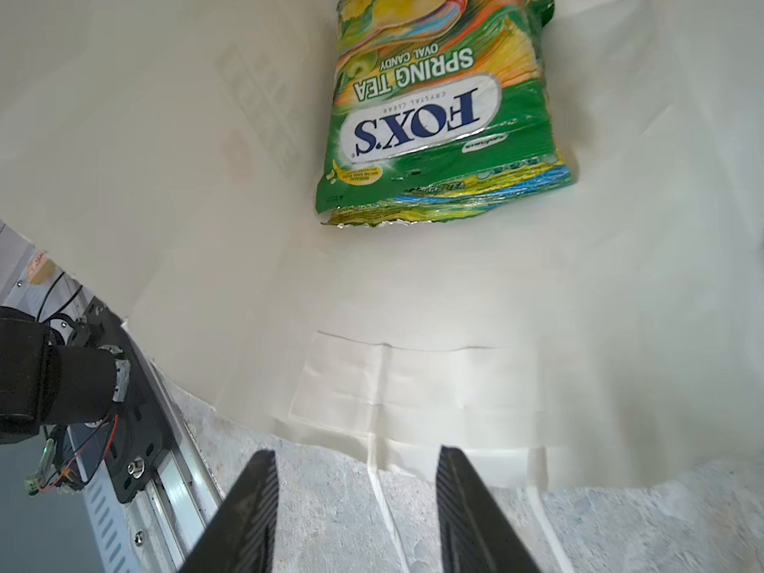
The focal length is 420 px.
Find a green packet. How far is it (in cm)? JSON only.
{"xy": [440, 146], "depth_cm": 23.2}
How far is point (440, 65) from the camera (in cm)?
24.2
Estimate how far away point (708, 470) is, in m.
0.186
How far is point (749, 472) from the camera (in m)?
0.180
